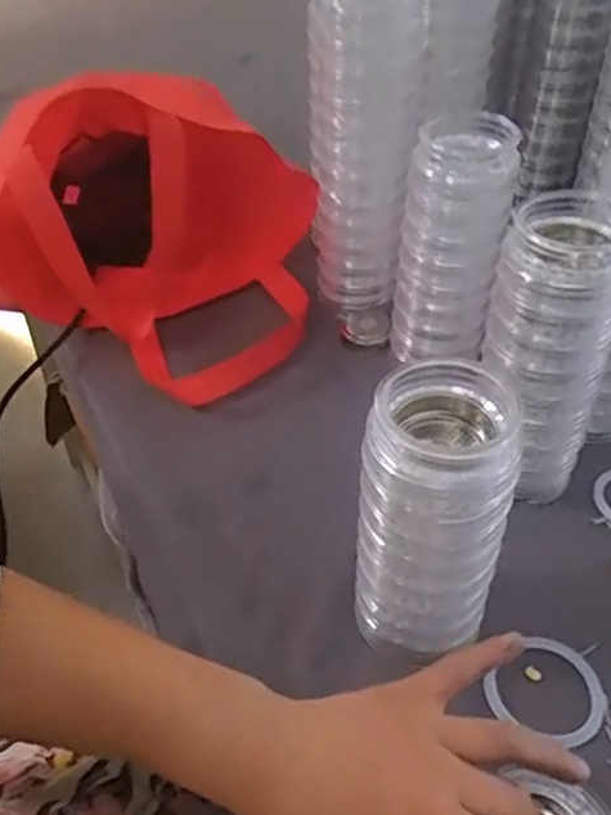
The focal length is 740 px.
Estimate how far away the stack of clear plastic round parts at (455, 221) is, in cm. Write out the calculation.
Endpoints: (472, 114), (442, 357)
Real size ~ 16.9 cm
Apparent size = sqrt((472 - 442)**2 + (357 - 114)**2) = 245 px
Depth = focal length * real size / apparent size = 740 * 16.9 / 245 = 51.0 cm
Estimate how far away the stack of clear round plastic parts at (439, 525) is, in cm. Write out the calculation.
Endpoints: (456, 358), (422, 657)
Real size ~ 15.0 cm
Apparent size = sqrt((456 - 422)**2 + (657 - 358)**2) = 301 px
Depth = focal length * real size / apparent size = 740 * 15.0 / 301 = 36.9 cm
